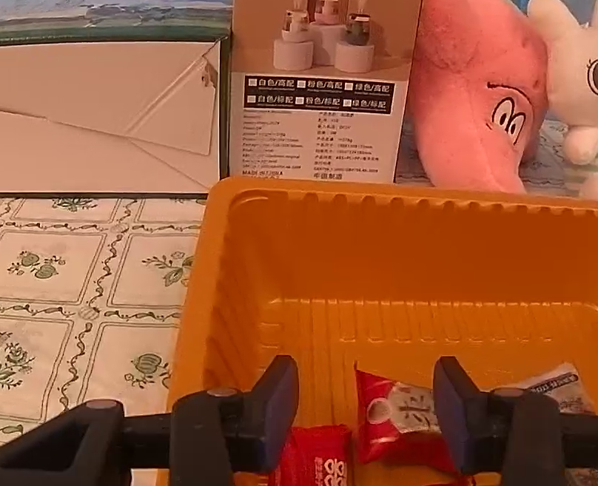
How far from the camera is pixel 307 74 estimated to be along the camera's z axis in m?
0.390

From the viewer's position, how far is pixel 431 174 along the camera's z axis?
42.1 centimetres

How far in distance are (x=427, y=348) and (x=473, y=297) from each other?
0.051m

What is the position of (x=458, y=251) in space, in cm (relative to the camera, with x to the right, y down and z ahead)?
(9.2, 0.5, 31.2)

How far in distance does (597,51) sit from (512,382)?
0.916 feet

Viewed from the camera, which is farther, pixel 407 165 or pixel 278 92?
pixel 407 165

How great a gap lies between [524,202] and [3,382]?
0.310 meters

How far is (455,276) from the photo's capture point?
0.319 m

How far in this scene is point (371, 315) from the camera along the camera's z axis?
1.043ft

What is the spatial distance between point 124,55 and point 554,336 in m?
0.336

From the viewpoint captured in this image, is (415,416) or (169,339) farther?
(169,339)

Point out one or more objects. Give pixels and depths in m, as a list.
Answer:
- pink star plush [478, 78]: 0.411 m
- orange plastic tray [426, 240]: 0.308 m
- humidifier box [326, 61]: 0.387 m
- white rabbit plush [596, 92]: 0.380 m

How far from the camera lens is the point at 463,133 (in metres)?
0.403

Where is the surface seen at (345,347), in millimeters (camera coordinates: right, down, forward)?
(25, 57, 299)

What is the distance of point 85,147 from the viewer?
38.8cm

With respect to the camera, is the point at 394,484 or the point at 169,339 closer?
the point at 394,484

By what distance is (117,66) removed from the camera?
357mm

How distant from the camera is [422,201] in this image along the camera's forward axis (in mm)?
298
